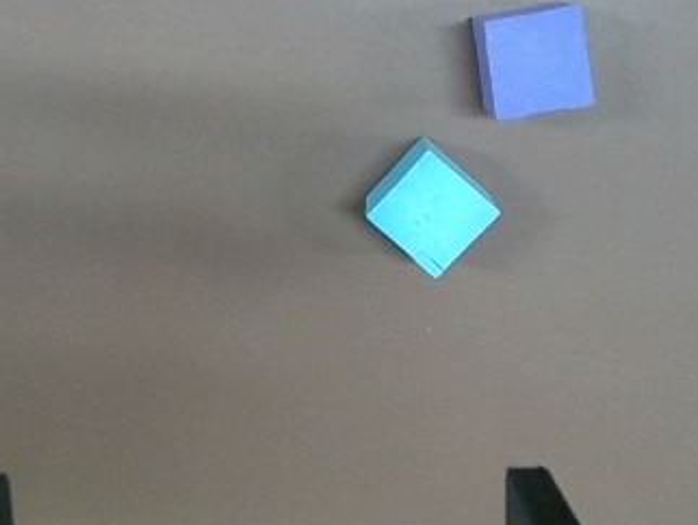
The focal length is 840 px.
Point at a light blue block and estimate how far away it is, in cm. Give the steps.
Position in the image: (425, 205)
Edges: (391, 172), (470, 244)
Apparent size = sqrt((470 - 391)**2 + (244 - 172)**2) = 107 px
Physical size ~ 6.6 cm
Depth = focal length * physical size / apparent size = 840 * 6.6 / 107 = 51.8 cm
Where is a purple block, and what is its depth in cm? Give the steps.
Position in the image: (532, 50)
Edges: (480, 68), (585, 54)
Apparent size = sqrt((585 - 480)**2 + (68 - 54)**2) = 106 px
Physical size ~ 6.3 cm
Depth = focal length * physical size / apparent size = 840 * 6.3 / 106 = 49.9 cm
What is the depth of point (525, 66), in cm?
50.0
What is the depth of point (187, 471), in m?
0.628
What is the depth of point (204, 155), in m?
0.583
